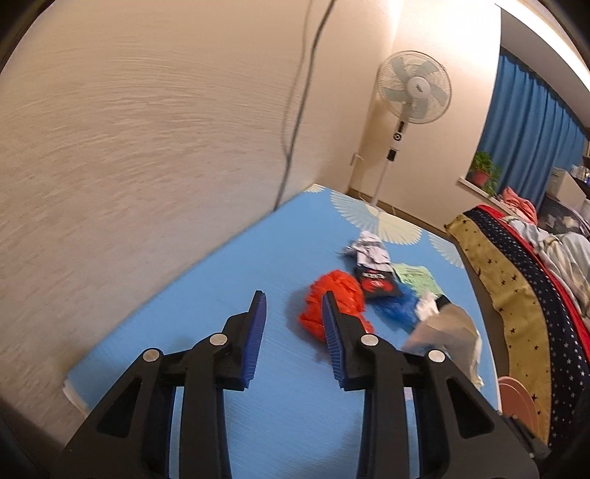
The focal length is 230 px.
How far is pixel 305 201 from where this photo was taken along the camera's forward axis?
51.1 cm

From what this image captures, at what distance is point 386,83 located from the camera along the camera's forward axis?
3.061ft

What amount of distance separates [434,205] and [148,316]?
1723mm

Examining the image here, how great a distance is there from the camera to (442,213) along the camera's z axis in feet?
4.643

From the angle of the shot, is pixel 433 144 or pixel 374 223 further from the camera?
pixel 433 144

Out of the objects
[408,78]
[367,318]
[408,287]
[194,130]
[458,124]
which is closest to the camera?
[194,130]

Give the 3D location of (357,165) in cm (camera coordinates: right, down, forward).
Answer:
(44.2, -53.4, 150.5)

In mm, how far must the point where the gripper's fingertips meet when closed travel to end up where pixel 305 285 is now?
170

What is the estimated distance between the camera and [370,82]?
32.58 inches

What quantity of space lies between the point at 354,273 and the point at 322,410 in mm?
220

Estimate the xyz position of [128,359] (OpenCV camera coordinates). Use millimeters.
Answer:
(-149, 107, 142)

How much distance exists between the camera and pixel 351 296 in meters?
0.231

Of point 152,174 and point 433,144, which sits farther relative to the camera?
point 433,144

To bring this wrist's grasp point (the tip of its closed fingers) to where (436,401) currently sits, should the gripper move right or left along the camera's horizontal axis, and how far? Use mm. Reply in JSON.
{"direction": "right", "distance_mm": 42}

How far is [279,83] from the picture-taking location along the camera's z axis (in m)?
0.253

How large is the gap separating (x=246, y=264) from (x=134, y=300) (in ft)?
0.500

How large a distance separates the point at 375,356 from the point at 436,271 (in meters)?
0.446

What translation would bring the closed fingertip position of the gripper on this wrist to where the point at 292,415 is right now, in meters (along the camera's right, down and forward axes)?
(-0.002, 0.115, 0.022)

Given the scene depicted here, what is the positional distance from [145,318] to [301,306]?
177 mm

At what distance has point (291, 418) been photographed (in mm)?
150

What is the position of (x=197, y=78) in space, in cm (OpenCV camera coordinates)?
(-8.3, -13.6, 14.2)

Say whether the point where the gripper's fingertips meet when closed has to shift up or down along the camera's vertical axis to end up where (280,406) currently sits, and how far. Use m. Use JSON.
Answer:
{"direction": "down", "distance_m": 0.109}

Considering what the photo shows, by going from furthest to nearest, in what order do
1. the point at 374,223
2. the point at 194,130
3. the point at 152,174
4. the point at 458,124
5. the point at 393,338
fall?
the point at 458,124
the point at 374,223
the point at 393,338
the point at 194,130
the point at 152,174

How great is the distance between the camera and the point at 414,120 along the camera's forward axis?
1038mm

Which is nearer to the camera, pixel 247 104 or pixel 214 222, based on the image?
pixel 247 104

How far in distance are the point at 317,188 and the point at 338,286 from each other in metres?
0.427

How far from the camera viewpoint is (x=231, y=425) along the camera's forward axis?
5.19 inches
